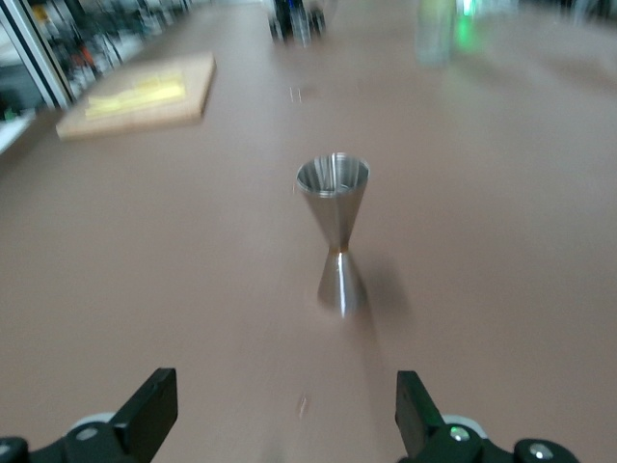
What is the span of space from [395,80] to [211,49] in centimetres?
55.7

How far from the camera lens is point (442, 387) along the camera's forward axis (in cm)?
24.1

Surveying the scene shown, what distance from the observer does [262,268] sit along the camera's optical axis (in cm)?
34.1

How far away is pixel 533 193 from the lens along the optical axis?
386mm

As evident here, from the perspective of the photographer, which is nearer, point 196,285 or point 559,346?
point 559,346

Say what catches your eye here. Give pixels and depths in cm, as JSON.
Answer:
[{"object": "jigger", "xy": [335, 232], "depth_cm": 25.8}]

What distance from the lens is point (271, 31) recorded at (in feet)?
3.364

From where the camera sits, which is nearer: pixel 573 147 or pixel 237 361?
pixel 237 361

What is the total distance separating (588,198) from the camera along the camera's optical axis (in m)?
0.371

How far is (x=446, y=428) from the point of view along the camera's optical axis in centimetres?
10.6

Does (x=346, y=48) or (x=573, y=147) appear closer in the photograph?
(x=573, y=147)

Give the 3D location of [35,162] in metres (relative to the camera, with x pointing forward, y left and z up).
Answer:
(0.560, 0.419, 0.110)

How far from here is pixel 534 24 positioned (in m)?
0.861

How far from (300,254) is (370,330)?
0.105 meters

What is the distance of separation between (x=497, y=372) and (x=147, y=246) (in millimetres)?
332

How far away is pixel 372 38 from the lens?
91.4 centimetres

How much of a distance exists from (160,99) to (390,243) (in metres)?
0.523

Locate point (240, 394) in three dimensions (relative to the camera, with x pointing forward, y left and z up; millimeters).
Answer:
(251, 48, -107)
